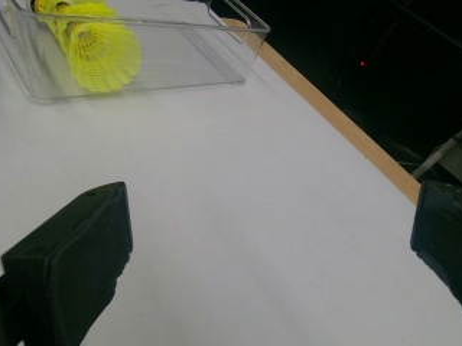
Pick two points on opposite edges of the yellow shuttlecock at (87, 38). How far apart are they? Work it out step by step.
Physical size ≈ 4.6 cm
Endpoints: (64, 52), (115, 23)
Size in the image = √((115 - 64)² + (52 - 23)²) = 59 px
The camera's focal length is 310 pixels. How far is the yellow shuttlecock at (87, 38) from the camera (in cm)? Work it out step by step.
Distance from the camera = focal length × physical size / size in the image = 310 × 4.6 / 59 = 24.2 cm
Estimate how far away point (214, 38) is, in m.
0.33
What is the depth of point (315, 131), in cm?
40.6
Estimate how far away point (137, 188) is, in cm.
24.3
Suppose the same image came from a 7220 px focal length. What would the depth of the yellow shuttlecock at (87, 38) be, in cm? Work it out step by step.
Distance from the camera = focal length × physical size / size in the image = 7220 × 4.6 / 59 = 562.9 cm
